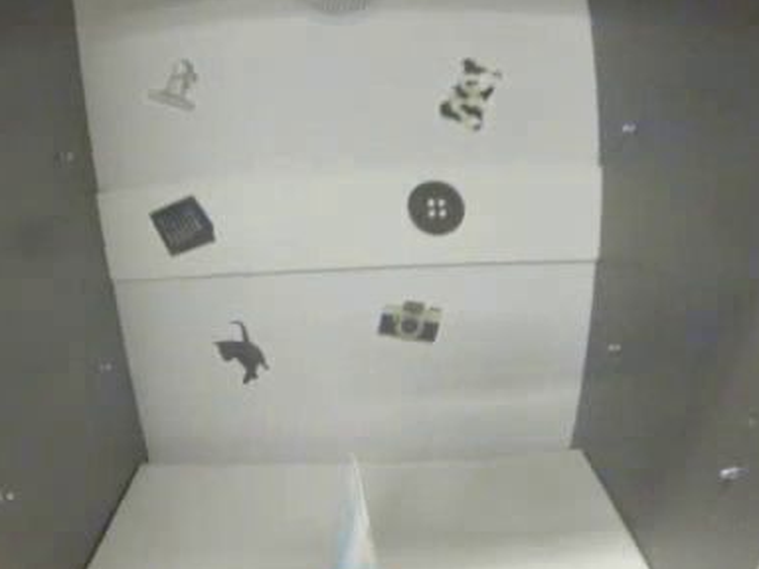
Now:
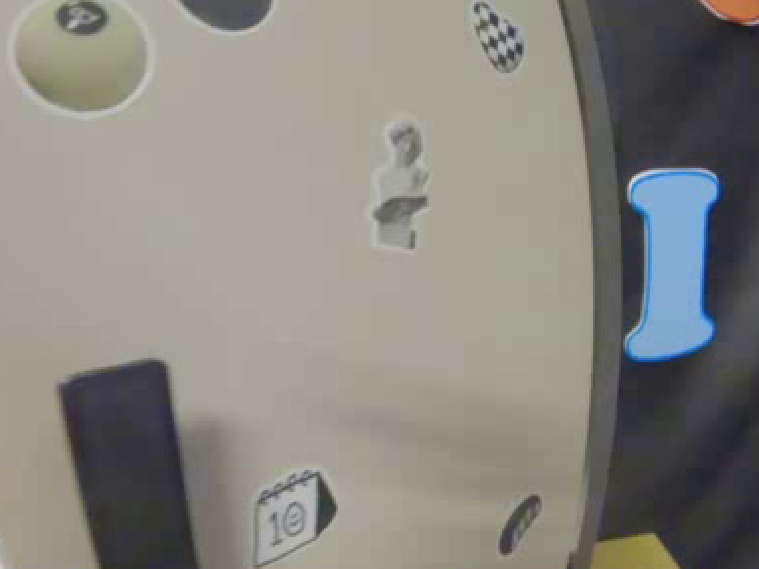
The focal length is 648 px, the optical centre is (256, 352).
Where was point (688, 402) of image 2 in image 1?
out of view
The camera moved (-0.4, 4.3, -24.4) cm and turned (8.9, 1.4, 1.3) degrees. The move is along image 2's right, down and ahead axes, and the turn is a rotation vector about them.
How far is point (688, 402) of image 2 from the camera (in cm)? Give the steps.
Match in image 1: out of view, so can't triangulate
Depth ≈ 83.3 cm
